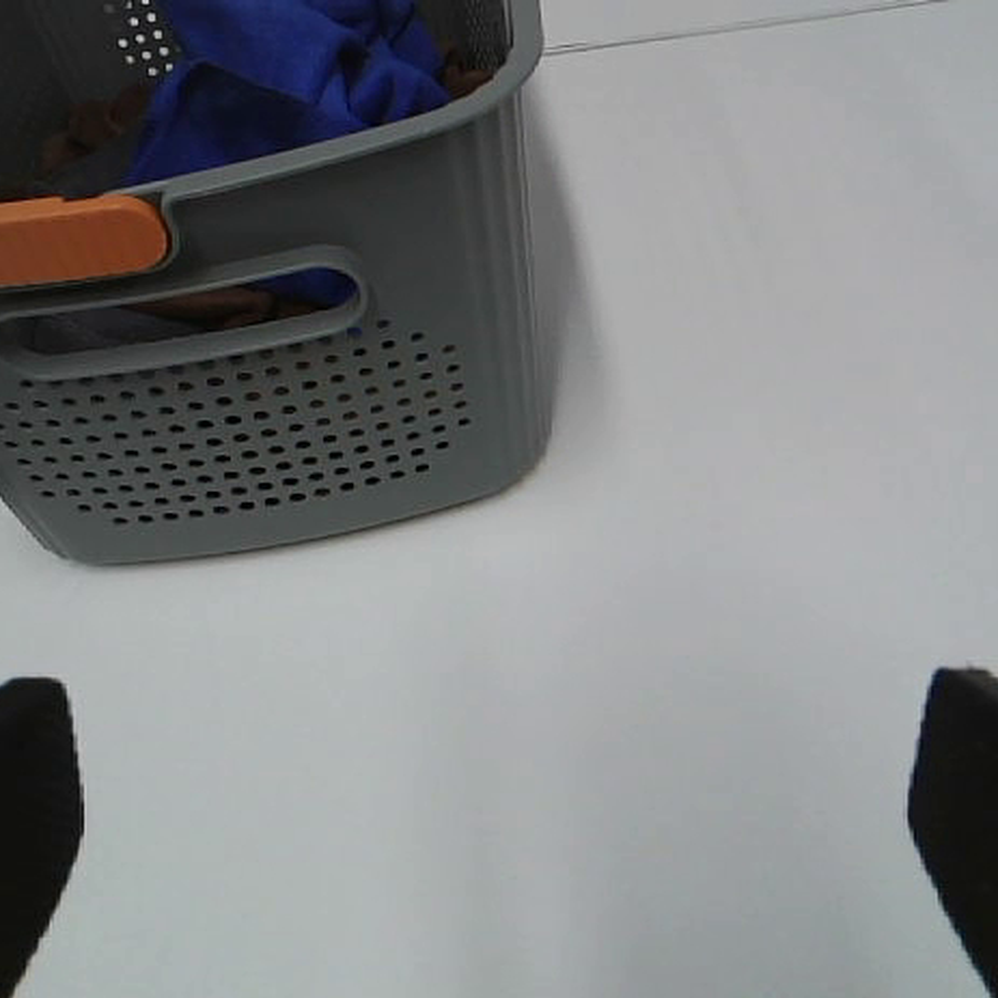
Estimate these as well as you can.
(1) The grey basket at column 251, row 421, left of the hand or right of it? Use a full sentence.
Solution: For alignment with the grey basket at column 251, row 421, the direction of travel is left.
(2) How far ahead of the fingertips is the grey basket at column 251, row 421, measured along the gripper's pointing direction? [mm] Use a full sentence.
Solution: Depth-wise, along the approach, the grey basket at column 251, row 421 lies in front of the fingers by 268 mm.
